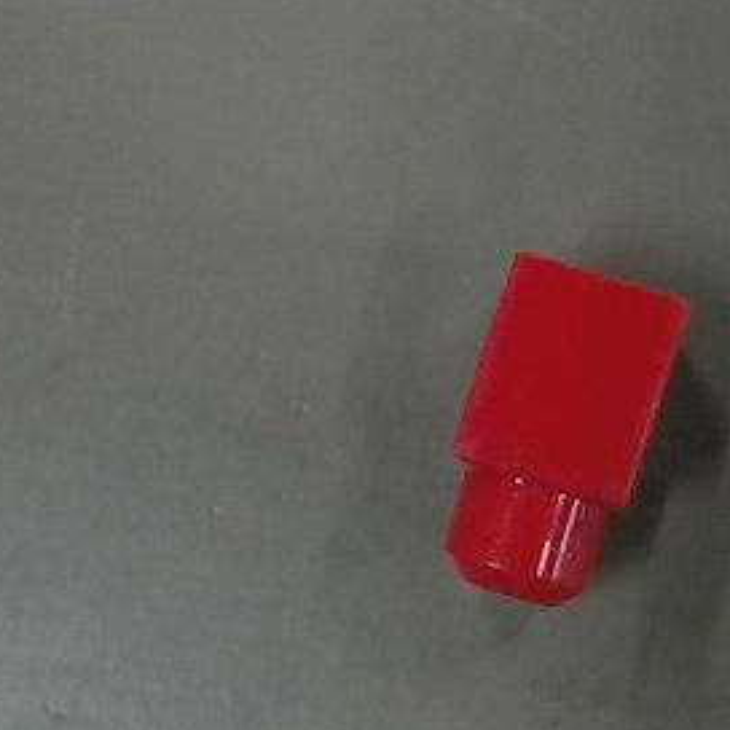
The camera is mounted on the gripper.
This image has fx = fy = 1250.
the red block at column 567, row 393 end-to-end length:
0.056 m
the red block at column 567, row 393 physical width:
0.031 m
